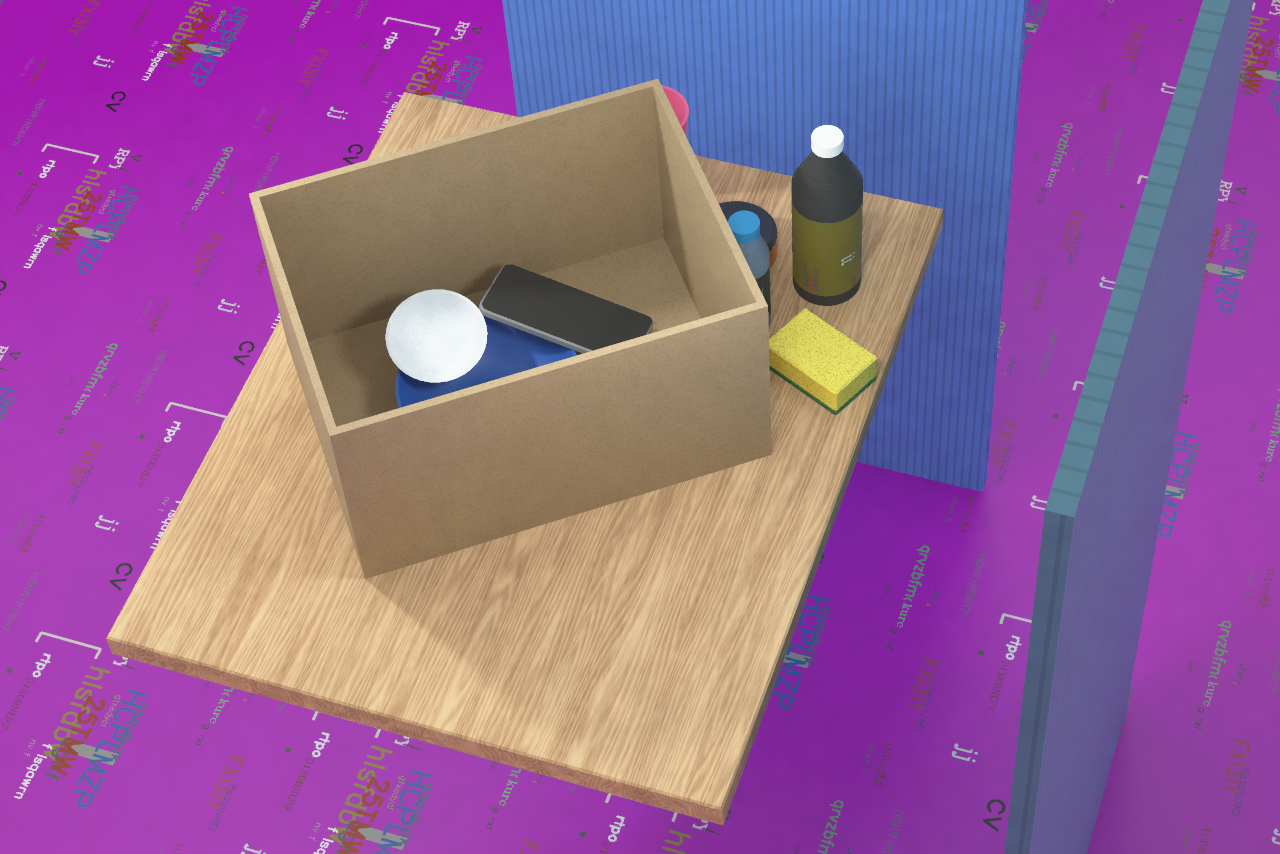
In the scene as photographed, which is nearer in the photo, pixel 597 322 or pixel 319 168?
pixel 597 322

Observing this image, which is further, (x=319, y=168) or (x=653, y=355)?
(x=319, y=168)

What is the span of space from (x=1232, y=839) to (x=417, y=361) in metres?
1.274

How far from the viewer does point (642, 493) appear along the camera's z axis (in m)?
2.463

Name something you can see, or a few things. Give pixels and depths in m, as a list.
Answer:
- phone (560, 311): 2.529 m
- bottle (827, 222): 2.491 m

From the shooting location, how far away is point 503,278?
254.6 cm

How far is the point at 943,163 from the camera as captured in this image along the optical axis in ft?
9.944

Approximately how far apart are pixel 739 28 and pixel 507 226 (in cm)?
53.9

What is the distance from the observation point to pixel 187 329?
3753 mm

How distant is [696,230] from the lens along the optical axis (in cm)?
247.8

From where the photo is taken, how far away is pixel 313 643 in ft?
7.820

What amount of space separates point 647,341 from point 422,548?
30.5 centimetres

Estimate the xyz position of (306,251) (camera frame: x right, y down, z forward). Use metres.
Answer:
(-0.317, -0.167, 2.496)

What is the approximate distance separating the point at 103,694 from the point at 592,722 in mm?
1257

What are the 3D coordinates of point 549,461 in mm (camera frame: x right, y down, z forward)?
(-82, 31, 2377)

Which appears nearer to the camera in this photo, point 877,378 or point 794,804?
point 877,378

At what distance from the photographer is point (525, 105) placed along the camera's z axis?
10.499 ft

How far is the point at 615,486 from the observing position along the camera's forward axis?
8.006 feet
